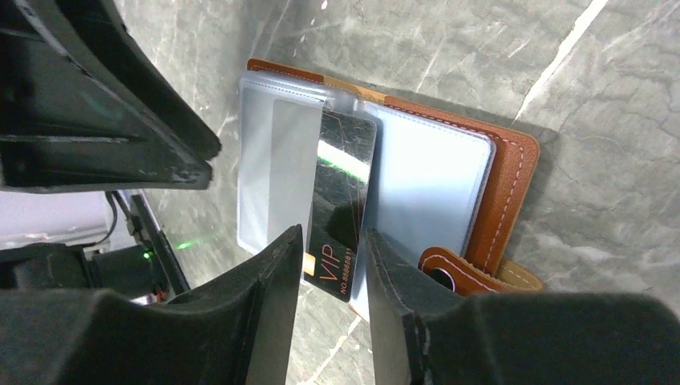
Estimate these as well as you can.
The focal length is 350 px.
> which is deeper point (5, 170) or point (394, 269)
a) point (394, 269)
b) point (5, 170)
b)
> Along the viewing direction, how far away is point (533, 269)?
a) 6.9 centimetres
b) 11.0 centimetres
b)
> Range to point (254, 117)?
a) 82.1 centimetres
b) 17.2 centimetres
c) 179.4 centimetres
d) 37.6 centimetres
b)
> What's the depth of point (43, 42) in this frame?
a) 13.1 centimetres
b) 26.1 centimetres
a)
> When you look at this picture and think about how far things are from the camera, which would you say is nearer, point (17, 278) or point (429, 160)?
a) point (429, 160)
b) point (17, 278)
a)
> In three-dimensional space, how far apart are point (429, 160) and point (43, 42)?
a) 4.4 centimetres
b) 15.1 centimetres
c) 8.1 centimetres
d) 28.2 centimetres
b)
